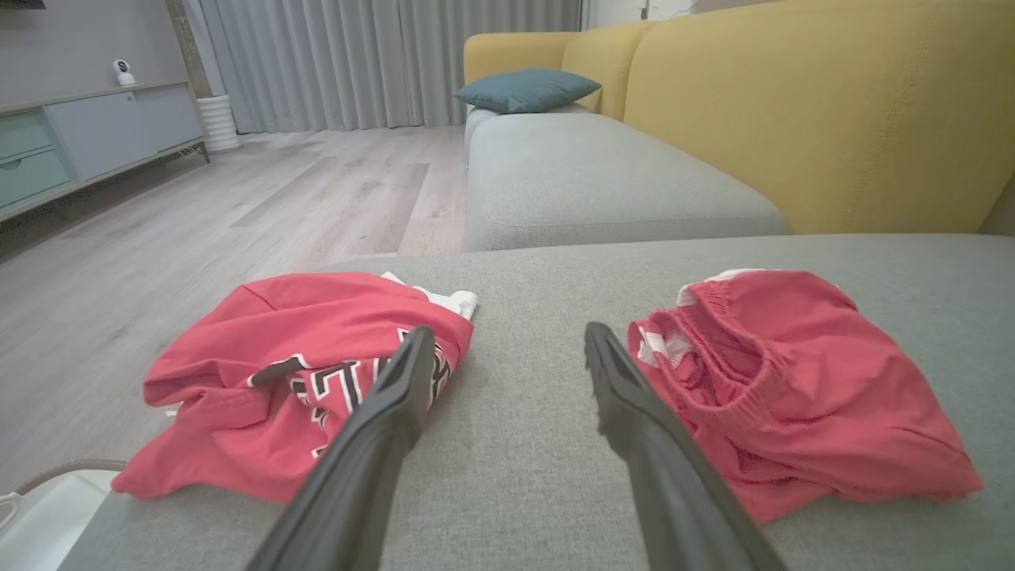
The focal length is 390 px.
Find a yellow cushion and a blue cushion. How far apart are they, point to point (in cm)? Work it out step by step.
Yellow cushion: at (836, 97), depth ≈ 60.3 cm
Blue cushion: at (534, 90), depth ≈ 156.7 cm
Gap in the image plane ≈ 68.4 cm
Depth gap = 156.7 − 60.3 = 96.4 cm
Total distance = √(gap in the image plane² + depth gap²) = √(68.4² + 96.4²) = 118.2 cm
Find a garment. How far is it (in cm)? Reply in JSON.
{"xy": [794, 389], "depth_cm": 18.3}
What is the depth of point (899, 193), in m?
0.58
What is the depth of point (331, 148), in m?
2.76
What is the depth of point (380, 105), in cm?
338.3
